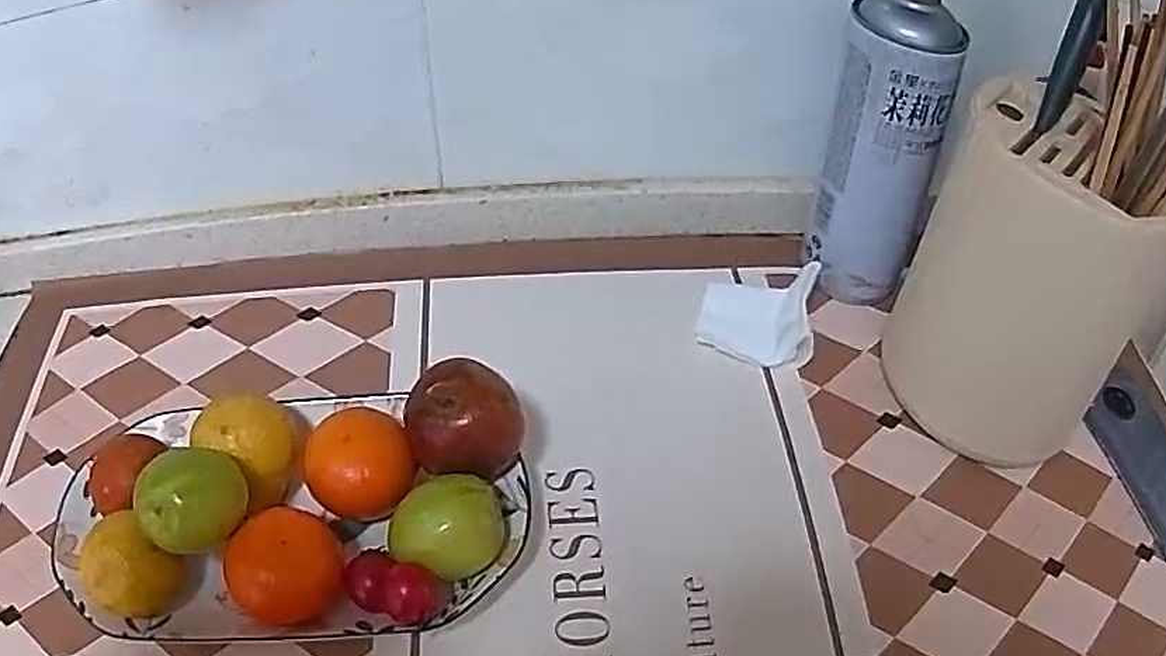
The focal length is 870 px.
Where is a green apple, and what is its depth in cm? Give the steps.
Location: (448, 530)
Opposite edges: (401, 502), (503, 546)
Apparent size = √((503 - 401)² + (546 - 502)²) = 111 px
Physical size ≈ 5.7 cm
Depth = focal length · physical size / apparent size = 870 · 5.7 / 111 = 44.7 cm
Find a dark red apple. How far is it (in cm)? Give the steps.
Location: (464, 415)
Opposite edges: (405, 412), (524, 423)
Apparent size = √((524 - 405)² + (423 - 412)²) = 120 px
Physical size ≈ 6.4 cm
Depth = focal length · physical size / apparent size = 870 · 6.4 / 120 = 46.4 cm
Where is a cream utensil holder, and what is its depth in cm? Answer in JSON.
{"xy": [1033, 283], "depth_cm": 39.7}
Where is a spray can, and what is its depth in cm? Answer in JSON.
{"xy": [901, 48], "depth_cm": 44.2}
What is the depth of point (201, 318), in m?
0.629
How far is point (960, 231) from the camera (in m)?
0.436
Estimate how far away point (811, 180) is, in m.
0.620
